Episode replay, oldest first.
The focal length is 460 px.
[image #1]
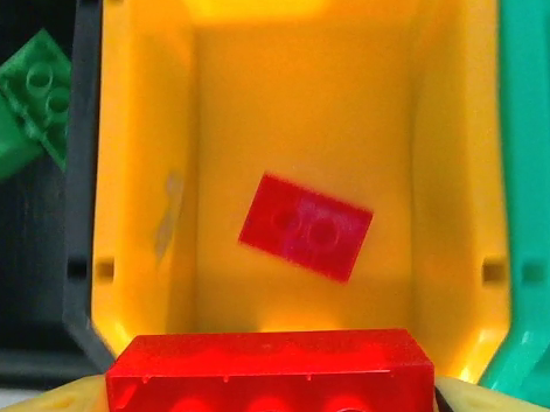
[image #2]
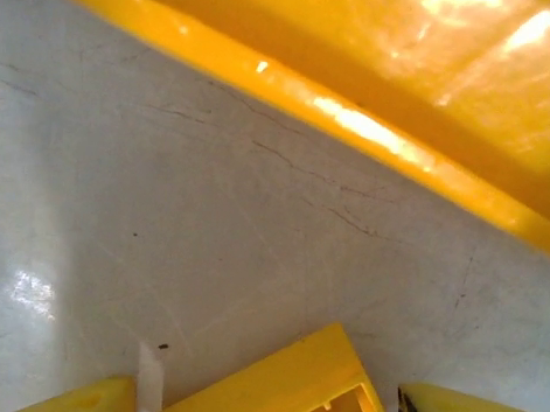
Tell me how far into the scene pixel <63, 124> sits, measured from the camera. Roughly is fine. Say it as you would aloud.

Eight centimetres.

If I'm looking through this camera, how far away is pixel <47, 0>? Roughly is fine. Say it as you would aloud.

Seven centimetres.

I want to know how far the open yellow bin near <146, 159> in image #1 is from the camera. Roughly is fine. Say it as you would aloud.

Sixteen centimetres.

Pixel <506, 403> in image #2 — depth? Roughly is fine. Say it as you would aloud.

Ten centimetres.

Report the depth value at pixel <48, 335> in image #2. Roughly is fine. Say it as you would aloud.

Nine centimetres.

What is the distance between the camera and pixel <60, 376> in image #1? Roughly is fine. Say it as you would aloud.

Seventeen centimetres.

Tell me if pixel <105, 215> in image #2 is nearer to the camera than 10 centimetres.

Yes.

